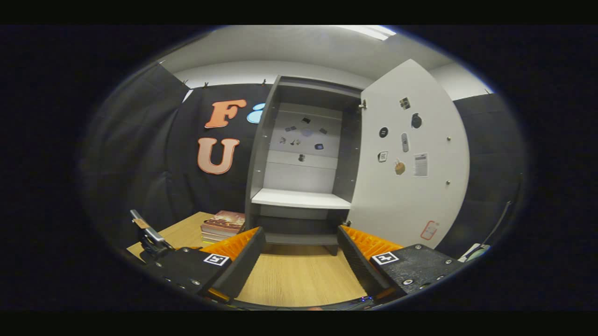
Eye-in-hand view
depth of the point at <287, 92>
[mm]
552 millimeters.
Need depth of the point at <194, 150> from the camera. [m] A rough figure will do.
0.87 meters.
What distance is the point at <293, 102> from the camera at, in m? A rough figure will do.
0.70 meters.
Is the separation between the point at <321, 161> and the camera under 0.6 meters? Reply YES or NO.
NO.
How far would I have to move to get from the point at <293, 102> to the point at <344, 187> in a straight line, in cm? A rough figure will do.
60 centimeters.
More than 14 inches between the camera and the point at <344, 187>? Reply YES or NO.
YES.
